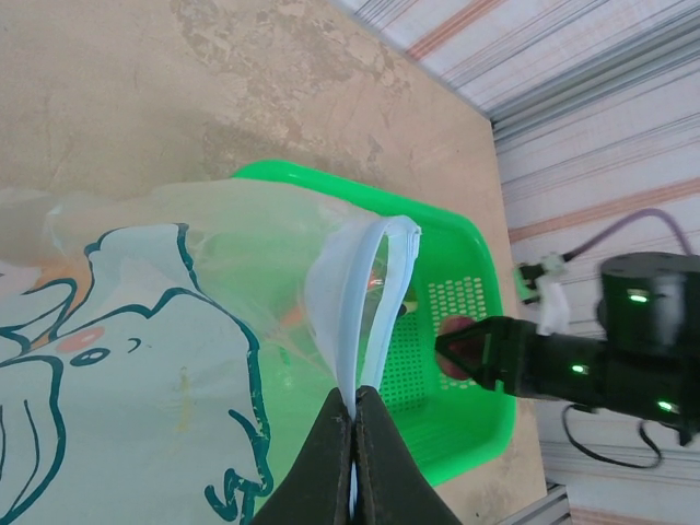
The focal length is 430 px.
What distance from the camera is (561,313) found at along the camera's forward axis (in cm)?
38.3

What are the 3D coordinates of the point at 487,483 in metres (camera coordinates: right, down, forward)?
(0.196, 0.310, 0.585)

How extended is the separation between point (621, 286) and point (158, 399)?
345 millimetres

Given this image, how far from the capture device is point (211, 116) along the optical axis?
0.406 metres

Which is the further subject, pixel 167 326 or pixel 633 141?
pixel 633 141

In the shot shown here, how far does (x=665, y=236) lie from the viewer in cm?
69.8

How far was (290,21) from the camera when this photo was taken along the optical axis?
51.7cm

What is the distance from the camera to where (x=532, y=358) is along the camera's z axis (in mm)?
366

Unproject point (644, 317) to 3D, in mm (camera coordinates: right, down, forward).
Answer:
(206, 40, 290)

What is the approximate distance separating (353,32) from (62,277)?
0.501 meters

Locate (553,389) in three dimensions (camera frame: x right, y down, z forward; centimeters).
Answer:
(17.6, 11.0, 35.7)

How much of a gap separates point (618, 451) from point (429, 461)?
1.688 ft

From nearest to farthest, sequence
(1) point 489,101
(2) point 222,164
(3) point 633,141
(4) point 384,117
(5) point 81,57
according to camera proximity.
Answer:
(5) point 81,57 → (2) point 222,164 → (4) point 384,117 → (3) point 633,141 → (1) point 489,101

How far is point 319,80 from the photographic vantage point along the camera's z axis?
53.0 centimetres

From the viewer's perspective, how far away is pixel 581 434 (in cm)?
74.3

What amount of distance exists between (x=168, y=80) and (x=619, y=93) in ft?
2.587

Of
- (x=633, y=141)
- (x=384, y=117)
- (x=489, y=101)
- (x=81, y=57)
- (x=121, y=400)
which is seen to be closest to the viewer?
(x=121, y=400)

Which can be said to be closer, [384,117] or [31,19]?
[31,19]

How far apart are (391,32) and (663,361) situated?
61.2 centimetres

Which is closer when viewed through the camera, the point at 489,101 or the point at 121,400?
the point at 121,400

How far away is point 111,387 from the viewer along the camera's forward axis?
0.306 m

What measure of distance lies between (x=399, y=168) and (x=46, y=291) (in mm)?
450

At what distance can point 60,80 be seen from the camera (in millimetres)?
319
